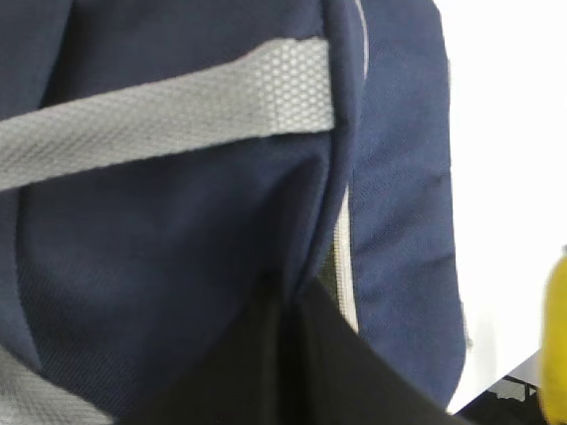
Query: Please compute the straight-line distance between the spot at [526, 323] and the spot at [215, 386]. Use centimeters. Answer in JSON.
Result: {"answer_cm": 70.2}
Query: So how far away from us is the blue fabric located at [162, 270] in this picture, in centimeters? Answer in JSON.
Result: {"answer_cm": 12.0}
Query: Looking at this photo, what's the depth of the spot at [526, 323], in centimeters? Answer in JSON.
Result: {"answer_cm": 67.3}
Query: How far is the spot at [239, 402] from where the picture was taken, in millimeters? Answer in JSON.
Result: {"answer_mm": 66}
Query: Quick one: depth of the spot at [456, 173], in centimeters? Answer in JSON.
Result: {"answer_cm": 54.8}
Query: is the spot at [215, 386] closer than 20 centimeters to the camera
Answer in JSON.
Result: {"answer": true}
